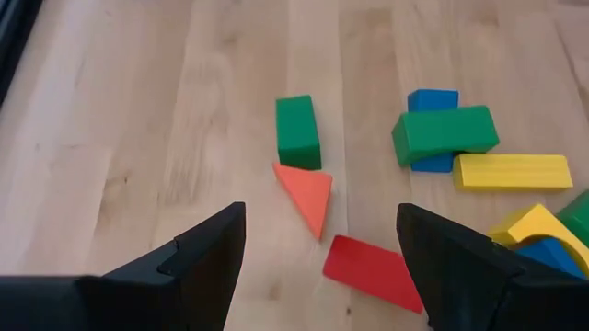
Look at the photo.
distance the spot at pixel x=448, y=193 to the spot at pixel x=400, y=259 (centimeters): 6.7
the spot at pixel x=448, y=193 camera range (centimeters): 21.5
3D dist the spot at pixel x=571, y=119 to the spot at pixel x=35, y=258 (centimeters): 41.6
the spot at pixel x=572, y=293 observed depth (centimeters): 4.7
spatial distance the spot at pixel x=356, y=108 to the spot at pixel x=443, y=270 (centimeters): 17.9
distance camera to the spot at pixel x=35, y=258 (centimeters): 21.5
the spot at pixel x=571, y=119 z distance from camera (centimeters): 22.8
